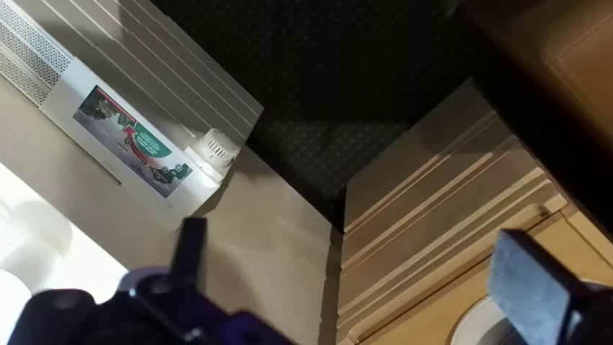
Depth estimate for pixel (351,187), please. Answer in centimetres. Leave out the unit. 137.5
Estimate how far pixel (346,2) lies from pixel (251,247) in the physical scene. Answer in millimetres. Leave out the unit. 665
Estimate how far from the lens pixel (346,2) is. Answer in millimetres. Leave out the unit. 1331
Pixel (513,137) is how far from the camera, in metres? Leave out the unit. 0.872
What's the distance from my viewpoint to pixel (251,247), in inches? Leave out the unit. 42.3
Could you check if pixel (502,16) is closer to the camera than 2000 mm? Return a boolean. True
